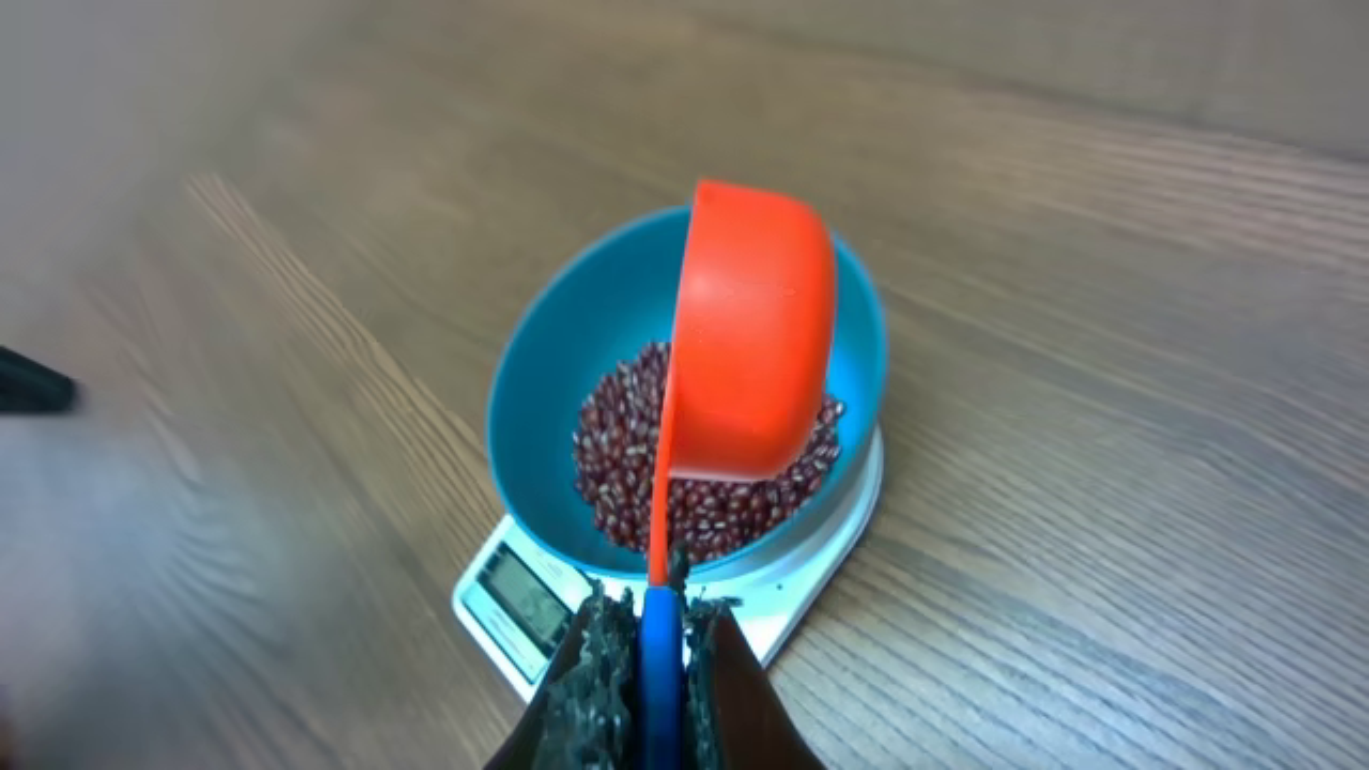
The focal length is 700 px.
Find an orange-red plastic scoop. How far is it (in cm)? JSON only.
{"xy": [758, 276], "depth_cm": 13.8}
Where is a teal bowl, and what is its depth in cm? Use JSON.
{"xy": [602, 311], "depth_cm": 33.9}
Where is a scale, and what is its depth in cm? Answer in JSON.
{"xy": [520, 591], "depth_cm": 34.9}
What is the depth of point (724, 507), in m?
0.292
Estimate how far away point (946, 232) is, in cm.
38.7
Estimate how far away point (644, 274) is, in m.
0.335
